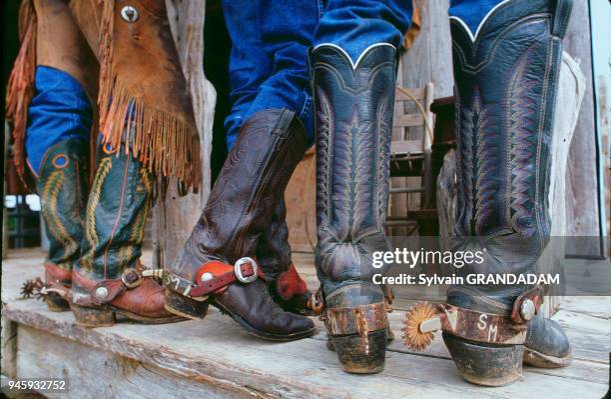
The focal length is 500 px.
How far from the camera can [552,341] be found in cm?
88

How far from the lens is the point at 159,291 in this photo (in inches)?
55.7

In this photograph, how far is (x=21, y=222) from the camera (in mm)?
5730

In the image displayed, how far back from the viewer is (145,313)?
139cm

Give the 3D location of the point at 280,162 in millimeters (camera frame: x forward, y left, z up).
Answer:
(1177, 60, 87)

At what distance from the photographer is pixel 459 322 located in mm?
793

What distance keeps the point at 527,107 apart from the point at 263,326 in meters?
0.70

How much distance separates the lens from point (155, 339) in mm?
1229

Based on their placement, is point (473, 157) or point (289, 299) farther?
point (289, 299)

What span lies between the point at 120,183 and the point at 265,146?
1.70ft

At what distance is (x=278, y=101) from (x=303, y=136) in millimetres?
104

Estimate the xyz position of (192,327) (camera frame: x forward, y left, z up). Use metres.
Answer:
(1.36, 0.31, -0.35)

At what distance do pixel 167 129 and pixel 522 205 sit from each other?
1.01 meters

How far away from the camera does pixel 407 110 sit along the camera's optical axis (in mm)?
3201

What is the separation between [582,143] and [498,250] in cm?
214

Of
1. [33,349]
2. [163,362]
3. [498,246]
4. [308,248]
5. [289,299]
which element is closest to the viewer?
[498,246]

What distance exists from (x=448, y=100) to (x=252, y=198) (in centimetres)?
127

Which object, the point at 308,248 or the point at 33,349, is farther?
the point at 308,248

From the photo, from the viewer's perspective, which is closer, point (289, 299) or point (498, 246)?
point (498, 246)

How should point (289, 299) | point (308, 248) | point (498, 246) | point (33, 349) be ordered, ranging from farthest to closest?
point (308, 248) → point (33, 349) → point (289, 299) → point (498, 246)

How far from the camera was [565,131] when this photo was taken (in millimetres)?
1456

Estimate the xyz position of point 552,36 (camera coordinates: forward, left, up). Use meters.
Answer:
(0.81, -0.40, 0.26)

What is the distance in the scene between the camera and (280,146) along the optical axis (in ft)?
3.81
